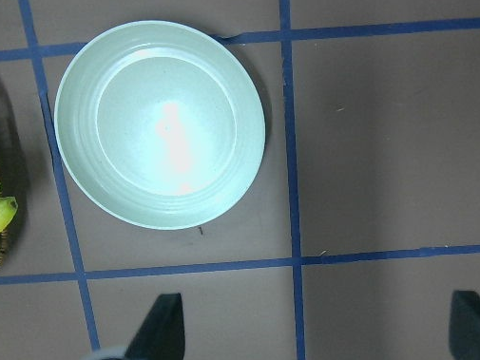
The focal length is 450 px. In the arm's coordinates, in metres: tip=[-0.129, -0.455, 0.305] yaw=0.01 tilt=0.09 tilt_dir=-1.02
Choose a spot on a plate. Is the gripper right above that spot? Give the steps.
Plate: pixel (161, 127)
Where the gripper would land: (288, 148)
Error right in the picture: about -0.126 m
Error up in the picture: about 0.026 m
Picture right, in the arm's axes = (cos(yaw), sin(yaw)) = (cos(0.01), sin(0.01)) = (1.000, 0.010)
Picture up, in the arm's axes = (-sin(yaw), cos(yaw)) = (-0.010, 1.000)
Move = error right * picture right + error up * picture up = -0.126 * (1.000, 0.010) + 0.026 * (-0.010, 1.000) = (-0.126, 0.025) m
New position = tip + move = (-0.129, -0.455) + (-0.126, 0.025) = (-0.255, -0.430) m
Length of the move = sqrt((-0.126)^2 + 0.025^2) = 0.128 m
Lined up (within 0.02 m)? 0.128 >= 0.02, so no
